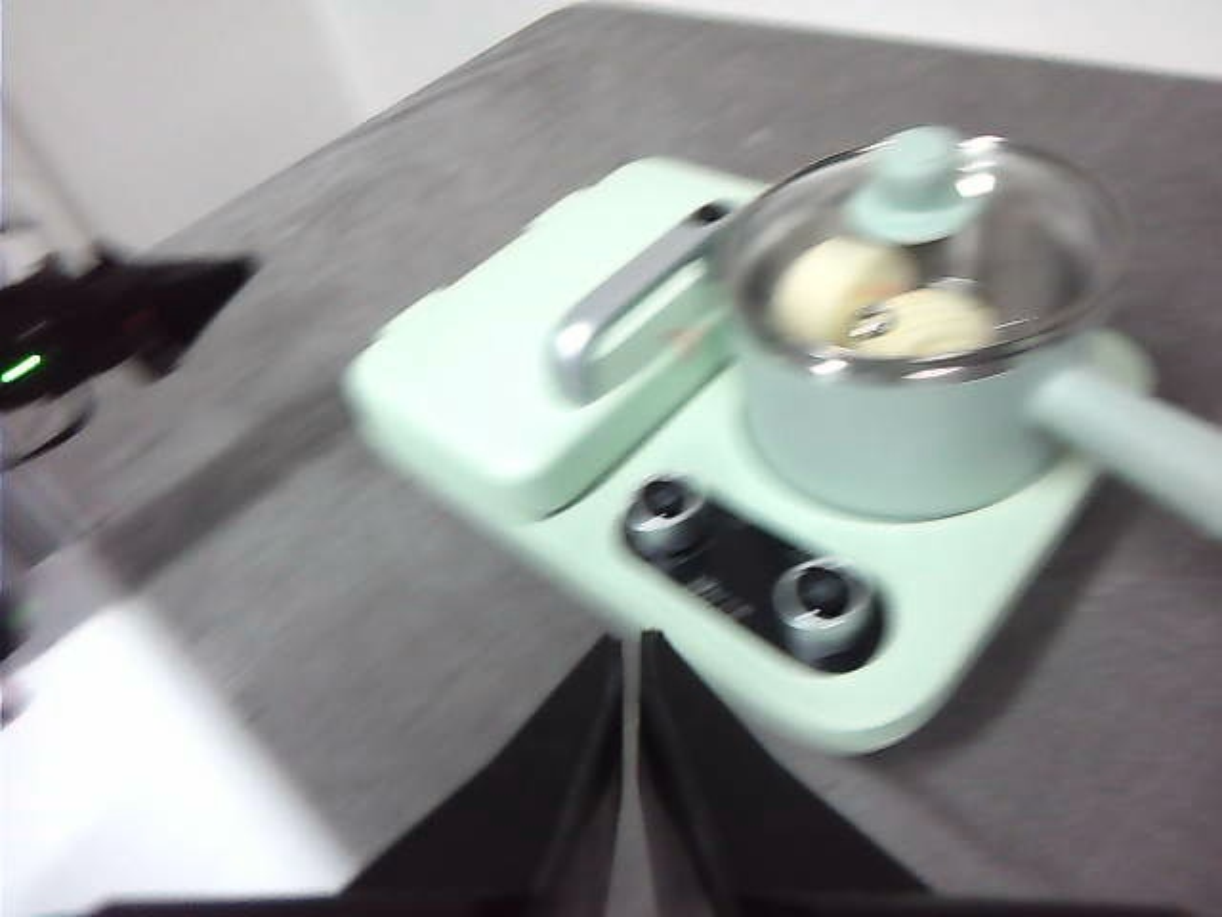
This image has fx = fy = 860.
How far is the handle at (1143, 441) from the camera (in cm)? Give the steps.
Real size ≈ 2.9 cm
Opposite edges: (1122, 476), (1167, 405)
Apparent size = √((1167 - 1122)² + (476 - 405)²) = 84 px
Depth = focal length · real size / apparent size = 860 · 2.9 / 84 = 29.7 cm
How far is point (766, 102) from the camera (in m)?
0.785
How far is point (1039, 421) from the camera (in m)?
0.339
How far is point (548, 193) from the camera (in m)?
0.749
